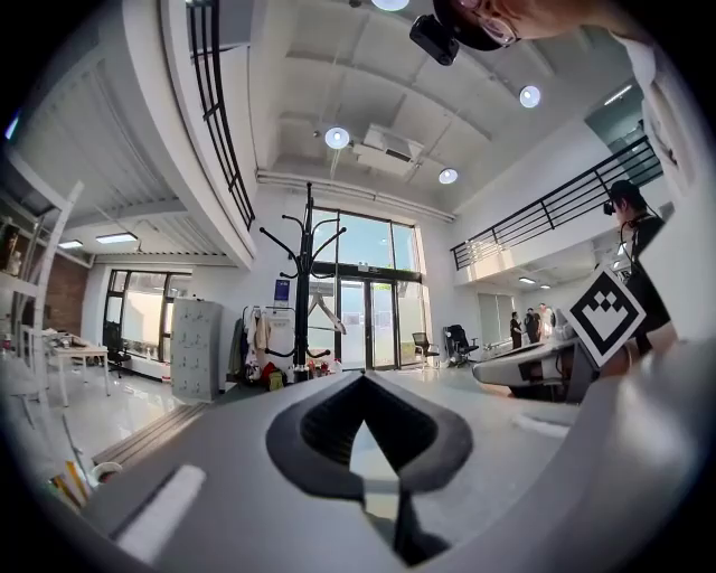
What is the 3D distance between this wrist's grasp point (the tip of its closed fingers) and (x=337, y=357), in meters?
4.03

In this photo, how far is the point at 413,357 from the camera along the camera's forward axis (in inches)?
173.81

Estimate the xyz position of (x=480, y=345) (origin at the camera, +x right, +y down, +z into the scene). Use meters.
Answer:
(3.849, 1.887, 4.558)

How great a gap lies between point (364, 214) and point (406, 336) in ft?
12.52

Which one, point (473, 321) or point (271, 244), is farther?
point (473, 321)

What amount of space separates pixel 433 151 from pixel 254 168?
16.132ft

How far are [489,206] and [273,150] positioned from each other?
6.35 m

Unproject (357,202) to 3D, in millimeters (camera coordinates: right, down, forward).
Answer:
(-64, -2478, 4662)

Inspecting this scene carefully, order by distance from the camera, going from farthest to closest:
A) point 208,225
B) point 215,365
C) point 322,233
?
point 322,233 > point 215,365 > point 208,225

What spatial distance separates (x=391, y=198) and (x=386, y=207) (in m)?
0.34

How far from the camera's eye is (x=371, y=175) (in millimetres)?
4738

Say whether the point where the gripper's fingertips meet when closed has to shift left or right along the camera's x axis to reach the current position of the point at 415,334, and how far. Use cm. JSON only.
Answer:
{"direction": "right", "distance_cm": 157.4}

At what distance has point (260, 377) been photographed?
2620mm

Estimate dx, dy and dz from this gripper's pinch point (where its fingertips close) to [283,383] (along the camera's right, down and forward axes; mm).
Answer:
(-1382, 1708, 2553)

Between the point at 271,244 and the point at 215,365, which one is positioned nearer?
the point at 215,365

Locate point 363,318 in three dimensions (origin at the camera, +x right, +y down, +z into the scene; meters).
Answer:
(0.087, 0.825, 4.261)

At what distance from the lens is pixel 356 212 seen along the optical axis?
4849mm

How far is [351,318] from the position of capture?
4.17 m

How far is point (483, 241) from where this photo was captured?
4205 millimetres

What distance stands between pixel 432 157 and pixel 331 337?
19.229 ft

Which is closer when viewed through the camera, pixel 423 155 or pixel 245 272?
pixel 245 272

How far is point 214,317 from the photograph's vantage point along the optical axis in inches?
101.46

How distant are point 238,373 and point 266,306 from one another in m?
1.44

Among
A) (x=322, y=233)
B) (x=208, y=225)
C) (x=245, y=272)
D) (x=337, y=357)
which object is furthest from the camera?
(x=322, y=233)

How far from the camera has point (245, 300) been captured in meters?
3.11

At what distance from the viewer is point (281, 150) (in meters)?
3.81

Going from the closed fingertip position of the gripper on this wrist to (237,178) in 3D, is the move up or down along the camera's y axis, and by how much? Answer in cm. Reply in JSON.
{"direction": "up", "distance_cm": 203.4}
